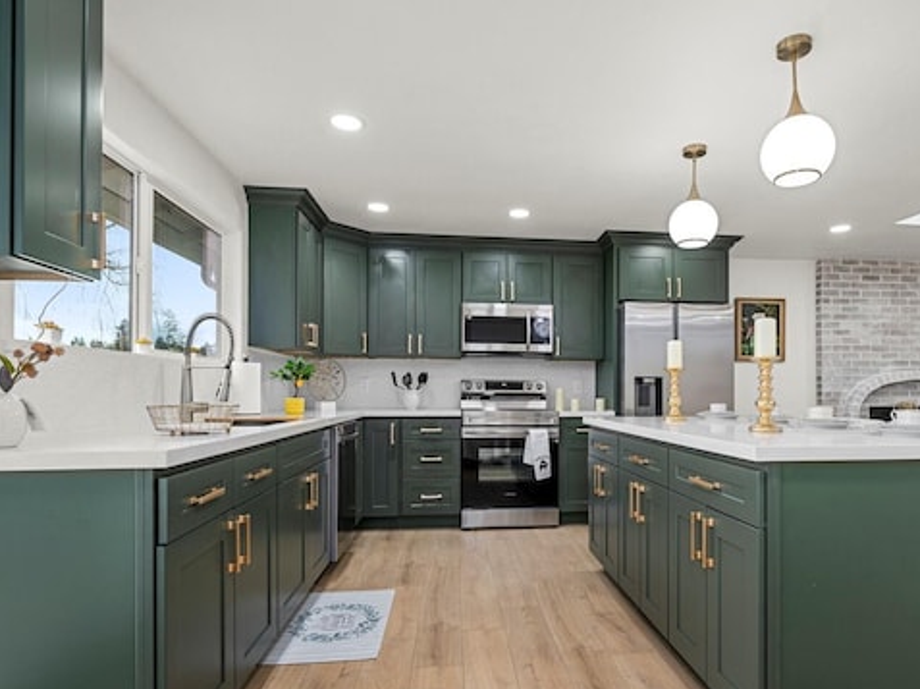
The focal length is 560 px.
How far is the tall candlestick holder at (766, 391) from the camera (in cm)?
202.9
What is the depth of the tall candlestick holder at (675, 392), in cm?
298.6
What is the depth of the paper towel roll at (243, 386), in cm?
288.1
